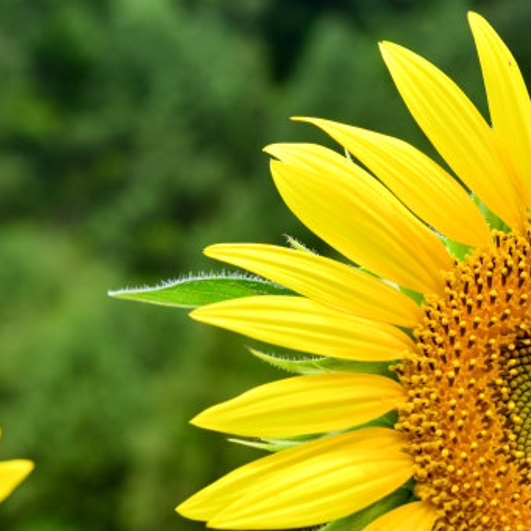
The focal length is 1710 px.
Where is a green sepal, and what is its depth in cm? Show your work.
Location: (202, 291)
Edges: (111, 295), (295, 292)
Apparent span = √((295 - 111)² + (295 - 292)²) = 184 px
Actual span ≈ 4.7 cm
Depth = focal length × actual span / apparent span = 1710 × 4.7 / 184 = 43.7 cm
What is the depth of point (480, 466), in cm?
47.2
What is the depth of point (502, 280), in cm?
47.0
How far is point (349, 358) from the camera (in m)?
0.451
